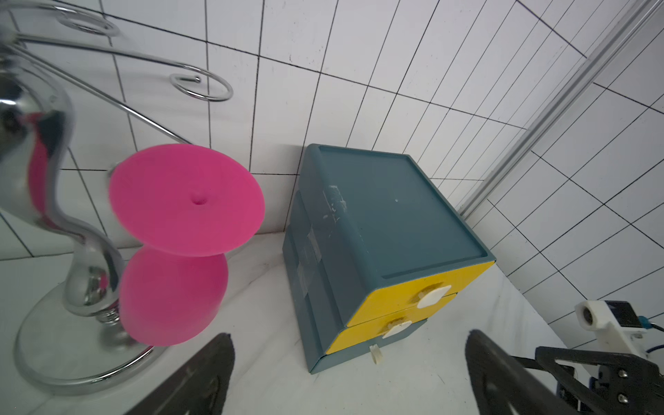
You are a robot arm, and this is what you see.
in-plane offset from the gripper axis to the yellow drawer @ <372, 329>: 1 inch to the right and 6 inches down
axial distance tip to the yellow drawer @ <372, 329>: 5 inches
